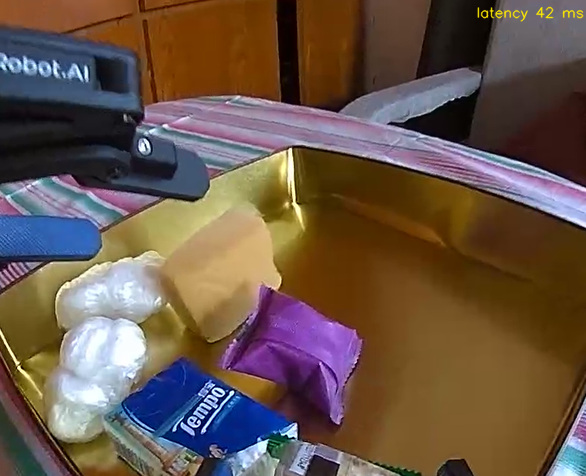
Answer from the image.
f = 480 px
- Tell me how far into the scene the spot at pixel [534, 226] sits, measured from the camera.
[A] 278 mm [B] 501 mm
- [A]
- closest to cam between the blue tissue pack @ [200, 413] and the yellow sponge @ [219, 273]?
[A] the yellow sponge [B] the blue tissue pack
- [B]
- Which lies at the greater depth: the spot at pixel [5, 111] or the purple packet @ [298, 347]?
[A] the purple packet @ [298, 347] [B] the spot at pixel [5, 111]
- [A]
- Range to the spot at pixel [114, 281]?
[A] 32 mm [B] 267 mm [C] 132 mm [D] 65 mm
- [B]
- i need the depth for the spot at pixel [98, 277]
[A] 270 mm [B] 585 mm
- [A]
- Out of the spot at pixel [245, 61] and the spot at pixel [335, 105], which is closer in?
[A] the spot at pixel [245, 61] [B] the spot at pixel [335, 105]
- [A]
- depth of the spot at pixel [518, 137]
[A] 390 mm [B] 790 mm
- [B]
